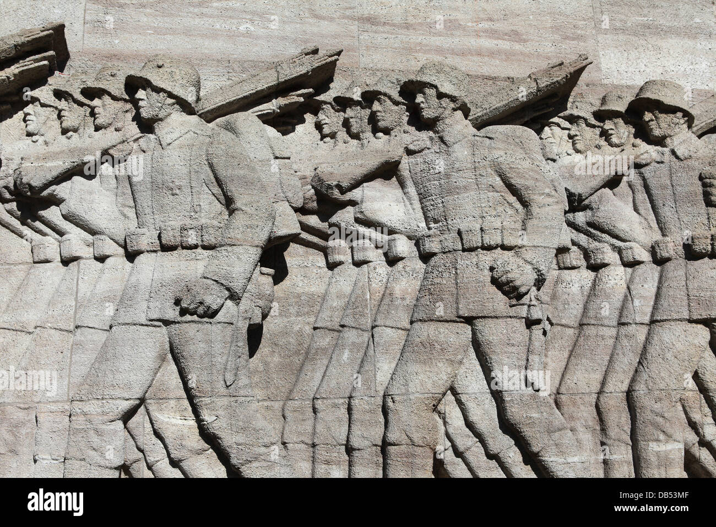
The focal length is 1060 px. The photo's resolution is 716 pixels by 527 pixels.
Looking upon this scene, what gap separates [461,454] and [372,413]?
730 mm

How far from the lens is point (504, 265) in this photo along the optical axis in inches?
310

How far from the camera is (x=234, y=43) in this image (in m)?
9.08

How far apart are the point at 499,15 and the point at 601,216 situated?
2224mm

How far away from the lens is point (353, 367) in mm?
8008

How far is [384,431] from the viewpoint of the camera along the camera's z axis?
25.6 feet

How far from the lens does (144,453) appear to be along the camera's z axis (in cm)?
769

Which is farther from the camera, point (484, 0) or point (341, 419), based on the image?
point (484, 0)

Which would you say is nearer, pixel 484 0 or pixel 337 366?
pixel 337 366

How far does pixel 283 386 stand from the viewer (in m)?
8.19

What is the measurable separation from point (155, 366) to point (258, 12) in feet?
11.1

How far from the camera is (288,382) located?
8203 mm

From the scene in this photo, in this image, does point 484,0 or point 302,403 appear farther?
point 484,0

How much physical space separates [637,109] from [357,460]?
3852 millimetres

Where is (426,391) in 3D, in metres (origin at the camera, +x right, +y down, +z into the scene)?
(0.50, 0.94, 7.75)

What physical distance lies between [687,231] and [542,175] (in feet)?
4.19

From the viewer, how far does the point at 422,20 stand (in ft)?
31.0

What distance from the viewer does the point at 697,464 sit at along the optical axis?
8.16 meters

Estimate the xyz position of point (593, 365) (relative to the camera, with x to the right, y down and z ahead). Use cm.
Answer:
(185, 80, 831)

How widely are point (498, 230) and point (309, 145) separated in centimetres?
178
